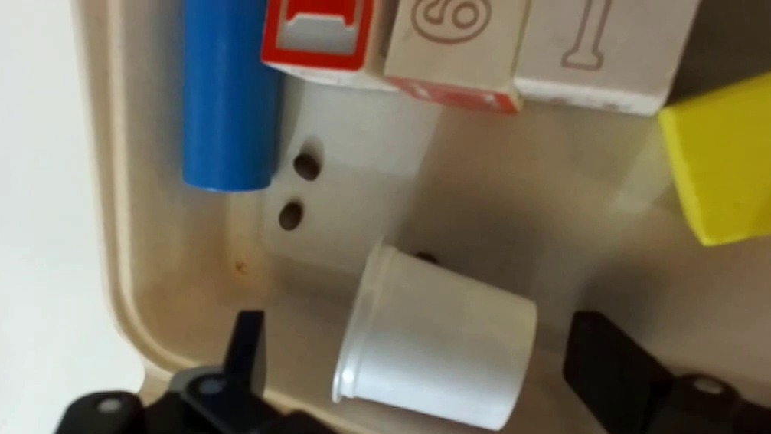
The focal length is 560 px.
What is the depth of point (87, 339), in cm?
27.9
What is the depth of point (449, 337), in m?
0.136
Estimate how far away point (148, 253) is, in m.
0.196
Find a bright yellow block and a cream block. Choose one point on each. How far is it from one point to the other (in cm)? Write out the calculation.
Bright yellow block: at (736, 162), depth ≈ 11.0 cm
Cream block: at (457, 45), depth ≈ 12.7 cm
Difference in the image plane ≈ 5.8 cm
Depth difference = 12.7 - 11.0 = 1.7 cm
Distance = sqrt(difference in the image plane^2 + depth difference^2) = sqrt(5.8^2 + 1.7^2) = 6.0 cm
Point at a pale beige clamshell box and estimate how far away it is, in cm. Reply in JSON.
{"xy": [115, 192], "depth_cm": 18.4}
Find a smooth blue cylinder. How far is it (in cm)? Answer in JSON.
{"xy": [231, 100], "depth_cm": 17.0}
